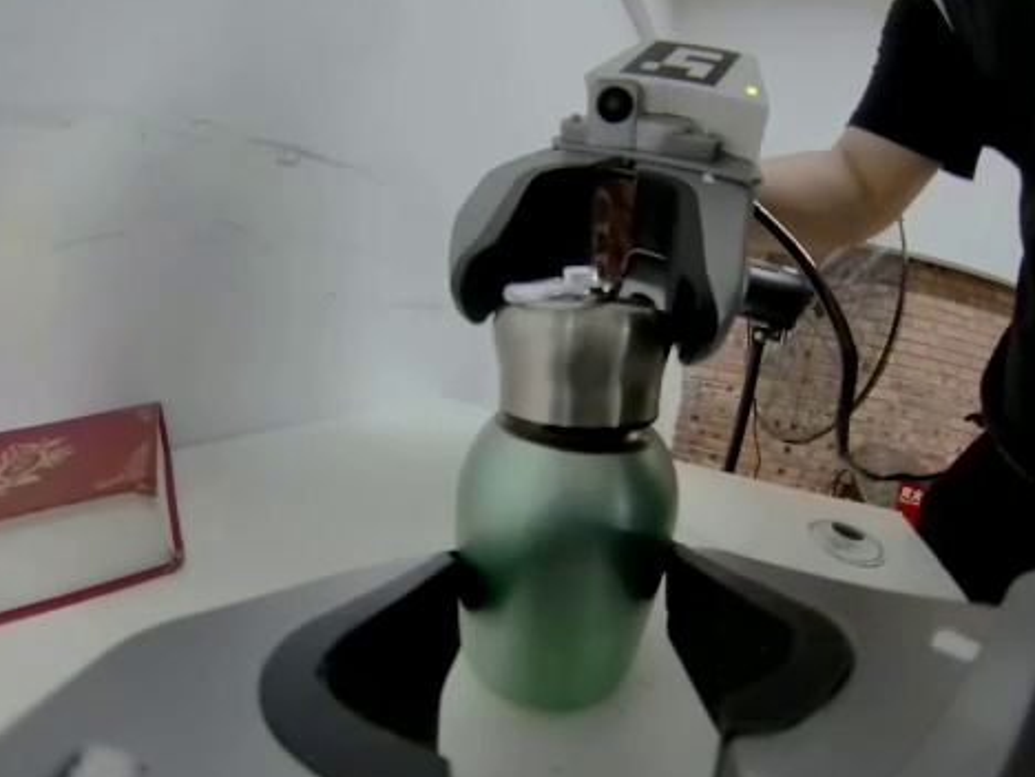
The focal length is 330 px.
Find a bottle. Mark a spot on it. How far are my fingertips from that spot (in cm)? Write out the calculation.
Where the fingertips would meet: pixel (574, 548), depth: about 11.0 cm
Bottle: pixel (565, 503), depth: about 9.0 cm
Forward = object depth - fingertip depth = 9.0 - 11.0 = -2.0 cm
Right of the fingertips: about -0.4 cm
Down from the fingertips: about -2.3 cm
Distance = sqrt(forward^2 + right^2 + down^2) = sqrt((-2.0)^2 + (-0.4)^2 + (-2.3)^2) = 3.1 cm
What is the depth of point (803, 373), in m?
1.317
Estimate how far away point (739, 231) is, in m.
0.090
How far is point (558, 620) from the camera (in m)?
0.095
